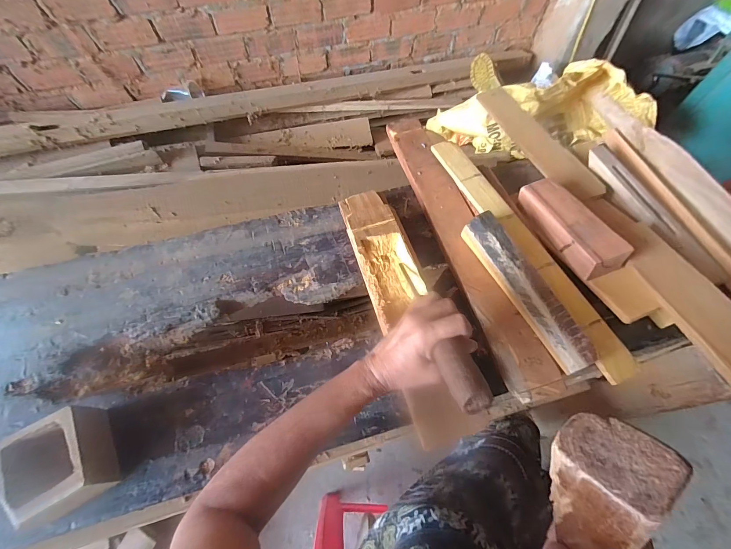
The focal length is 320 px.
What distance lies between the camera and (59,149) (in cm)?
102.7

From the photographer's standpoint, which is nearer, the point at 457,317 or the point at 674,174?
the point at 457,317

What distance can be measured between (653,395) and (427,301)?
1.915 feet

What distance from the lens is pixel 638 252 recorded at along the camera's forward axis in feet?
1.525

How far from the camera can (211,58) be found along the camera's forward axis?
1.173 m

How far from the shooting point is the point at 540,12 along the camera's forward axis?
137.3 centimetres

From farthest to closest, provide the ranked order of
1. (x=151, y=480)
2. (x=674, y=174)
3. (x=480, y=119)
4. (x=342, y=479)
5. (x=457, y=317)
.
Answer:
(x=480, y=119) → (x=342, y=479) → (x=674, y=174) → (x=151, y=480) → (x=457, y=317)

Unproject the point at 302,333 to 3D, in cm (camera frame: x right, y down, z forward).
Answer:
(-13.3, 12.6, 68.1)

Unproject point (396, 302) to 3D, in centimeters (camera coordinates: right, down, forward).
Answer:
(4.8, 4.4, 49.4)

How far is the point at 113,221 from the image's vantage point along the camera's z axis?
84.5 centimetres

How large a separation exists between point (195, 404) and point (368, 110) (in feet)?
4.026

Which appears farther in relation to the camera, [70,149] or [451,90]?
[451,90]

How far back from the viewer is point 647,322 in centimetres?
49.4

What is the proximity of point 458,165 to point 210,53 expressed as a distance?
1108 mm

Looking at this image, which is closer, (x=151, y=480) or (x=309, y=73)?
(x=151, y=480)

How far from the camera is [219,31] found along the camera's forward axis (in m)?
1.102

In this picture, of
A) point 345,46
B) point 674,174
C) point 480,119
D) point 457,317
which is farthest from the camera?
point 345,46

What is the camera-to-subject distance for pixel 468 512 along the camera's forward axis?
450 mm

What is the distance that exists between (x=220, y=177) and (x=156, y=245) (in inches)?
15.77

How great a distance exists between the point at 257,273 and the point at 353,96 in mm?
1003

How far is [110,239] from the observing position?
0.851m

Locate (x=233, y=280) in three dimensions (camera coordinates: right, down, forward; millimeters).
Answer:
(-218, 11, 528)

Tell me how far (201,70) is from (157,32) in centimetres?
16.0
